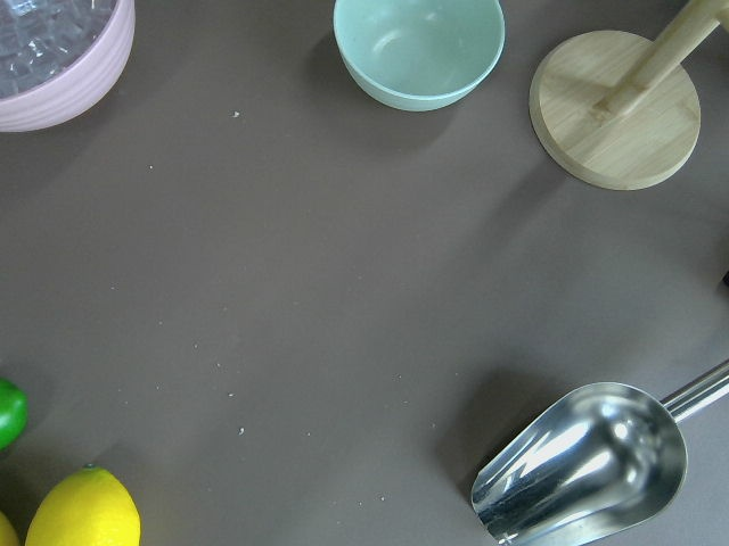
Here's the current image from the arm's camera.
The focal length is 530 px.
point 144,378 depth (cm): 39.0
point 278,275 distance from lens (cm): 41.3
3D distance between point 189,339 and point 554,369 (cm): 28.0
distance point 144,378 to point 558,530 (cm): 31.6
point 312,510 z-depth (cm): 37.6
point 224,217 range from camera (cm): 42.1
